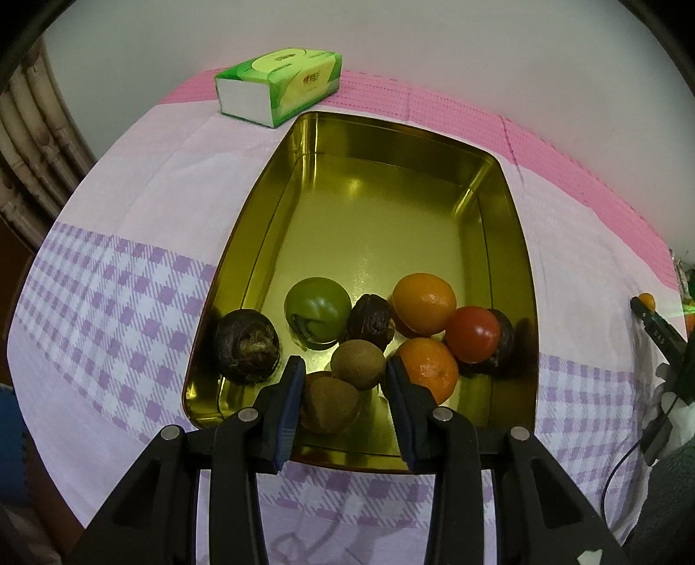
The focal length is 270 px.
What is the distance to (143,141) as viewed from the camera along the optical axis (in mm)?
236

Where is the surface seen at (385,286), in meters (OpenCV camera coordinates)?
(0.027, -0.006, 0.181)

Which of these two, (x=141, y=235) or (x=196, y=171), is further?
(x=196, y=171)

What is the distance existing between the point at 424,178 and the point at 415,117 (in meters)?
0.128

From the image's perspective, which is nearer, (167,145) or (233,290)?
(233,290)

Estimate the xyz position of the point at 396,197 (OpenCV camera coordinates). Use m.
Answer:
(0.043, -0.083, 0.215)

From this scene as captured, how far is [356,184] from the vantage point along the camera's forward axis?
216 mm

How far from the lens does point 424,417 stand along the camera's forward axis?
0.076 meters

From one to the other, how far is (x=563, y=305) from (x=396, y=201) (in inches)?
7.33

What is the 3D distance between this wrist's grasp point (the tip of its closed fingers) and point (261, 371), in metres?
0.044

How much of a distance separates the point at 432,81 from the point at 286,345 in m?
0.439

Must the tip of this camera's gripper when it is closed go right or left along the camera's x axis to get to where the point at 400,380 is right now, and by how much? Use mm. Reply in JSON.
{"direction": "right", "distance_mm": 21}

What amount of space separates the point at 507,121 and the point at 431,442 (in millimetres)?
479

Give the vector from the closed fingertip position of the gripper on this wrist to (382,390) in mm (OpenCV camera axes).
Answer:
(20, 18, 10)

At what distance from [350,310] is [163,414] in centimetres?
14.0

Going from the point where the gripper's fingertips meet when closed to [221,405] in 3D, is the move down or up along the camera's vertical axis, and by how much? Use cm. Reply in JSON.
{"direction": "down", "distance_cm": 2.9}

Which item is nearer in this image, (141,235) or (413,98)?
(141,235)

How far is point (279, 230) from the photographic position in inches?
7.47

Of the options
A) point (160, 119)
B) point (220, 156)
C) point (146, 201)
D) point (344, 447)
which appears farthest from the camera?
point (160, 119)

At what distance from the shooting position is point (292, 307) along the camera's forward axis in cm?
14.0

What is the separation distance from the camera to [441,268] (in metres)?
0.191

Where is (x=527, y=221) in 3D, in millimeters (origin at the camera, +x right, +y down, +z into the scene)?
(191, -77, 228)

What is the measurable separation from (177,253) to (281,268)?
3.45 inches

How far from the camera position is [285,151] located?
17.6 centimetres

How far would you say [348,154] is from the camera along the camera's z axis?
223mm

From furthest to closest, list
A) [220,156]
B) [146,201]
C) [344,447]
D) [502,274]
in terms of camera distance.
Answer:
[220,156] > [146,201] > [502,274] > [344,447]

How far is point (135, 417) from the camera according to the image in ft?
0.418
